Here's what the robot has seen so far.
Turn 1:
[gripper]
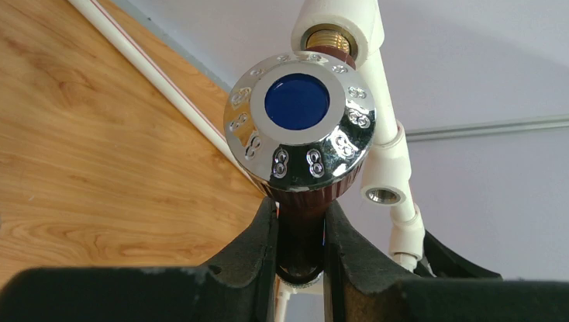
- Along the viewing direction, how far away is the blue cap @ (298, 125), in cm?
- About 9.2 centimeters.
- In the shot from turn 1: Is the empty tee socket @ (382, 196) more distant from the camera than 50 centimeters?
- No.
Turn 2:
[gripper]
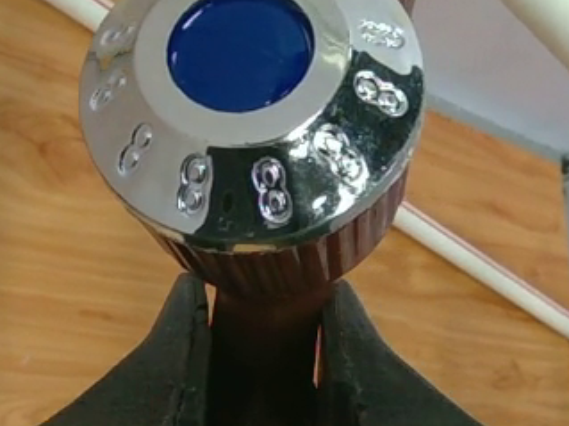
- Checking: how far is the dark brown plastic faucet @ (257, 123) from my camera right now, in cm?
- About 9.0 centimeters.
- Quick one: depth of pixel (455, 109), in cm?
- About 88.2 centimeters.
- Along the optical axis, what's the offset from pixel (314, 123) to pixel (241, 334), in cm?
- About 2.8 centimeters.
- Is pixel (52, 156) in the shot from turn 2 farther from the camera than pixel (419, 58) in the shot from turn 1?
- No.
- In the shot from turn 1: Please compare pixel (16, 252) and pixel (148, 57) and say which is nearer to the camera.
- Pixel (16, 252).
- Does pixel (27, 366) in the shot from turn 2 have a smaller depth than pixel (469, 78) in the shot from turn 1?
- Yes.
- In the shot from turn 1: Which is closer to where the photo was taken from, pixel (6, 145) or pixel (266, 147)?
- Pixel (266, 147).
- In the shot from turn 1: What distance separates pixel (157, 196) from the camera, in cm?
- About 54.8 centimeters.
